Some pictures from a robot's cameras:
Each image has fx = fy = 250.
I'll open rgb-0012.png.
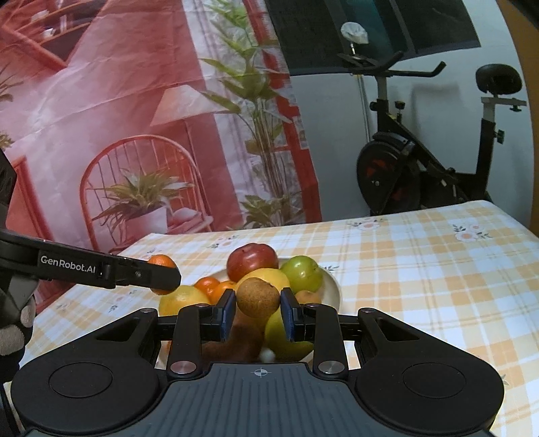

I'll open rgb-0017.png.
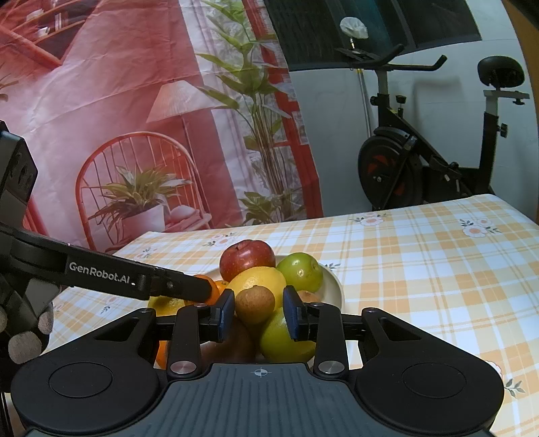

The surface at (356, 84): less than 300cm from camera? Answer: Yes.
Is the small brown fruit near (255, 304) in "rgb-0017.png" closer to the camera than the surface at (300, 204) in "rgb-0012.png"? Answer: Yes.
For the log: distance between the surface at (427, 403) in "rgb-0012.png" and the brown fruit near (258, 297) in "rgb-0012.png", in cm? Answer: 10.7
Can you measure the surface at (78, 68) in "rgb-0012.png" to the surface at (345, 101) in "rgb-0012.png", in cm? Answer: 145.1
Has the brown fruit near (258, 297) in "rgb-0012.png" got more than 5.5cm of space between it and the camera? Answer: Yes.
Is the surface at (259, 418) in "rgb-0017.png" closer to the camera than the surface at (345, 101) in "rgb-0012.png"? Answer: Yes.
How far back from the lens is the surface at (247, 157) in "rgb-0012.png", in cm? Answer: 89.1
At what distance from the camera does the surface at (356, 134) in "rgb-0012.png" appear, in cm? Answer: 143.4
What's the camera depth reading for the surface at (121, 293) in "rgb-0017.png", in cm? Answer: 11.4
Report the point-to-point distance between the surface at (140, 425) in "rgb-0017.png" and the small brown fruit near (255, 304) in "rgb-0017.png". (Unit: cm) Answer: 12.9
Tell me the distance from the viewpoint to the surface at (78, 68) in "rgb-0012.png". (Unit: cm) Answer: 50.1
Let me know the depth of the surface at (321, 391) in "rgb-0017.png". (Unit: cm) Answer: 4.9
